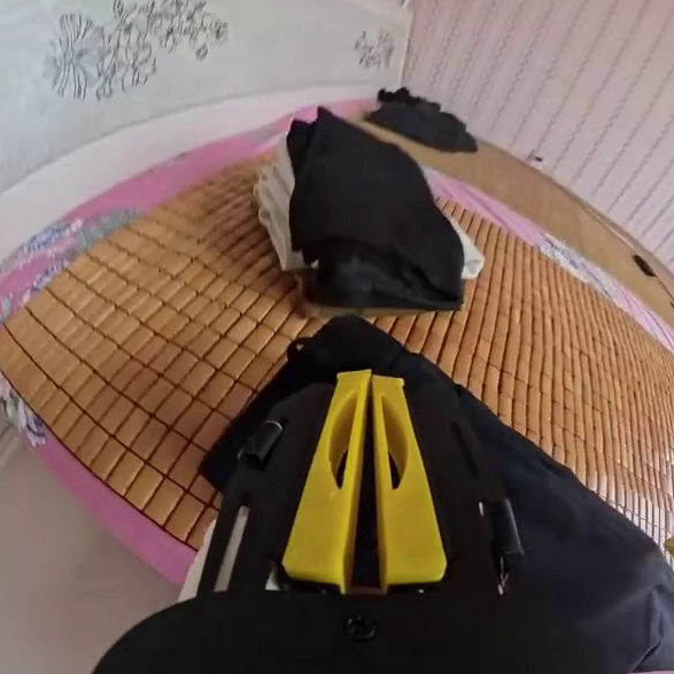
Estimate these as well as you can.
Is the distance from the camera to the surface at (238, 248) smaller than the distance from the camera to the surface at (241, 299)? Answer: no
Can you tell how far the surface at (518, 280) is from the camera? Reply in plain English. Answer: Around 630 millimetres.
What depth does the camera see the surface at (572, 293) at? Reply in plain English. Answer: Estimated at 681 millimetres.
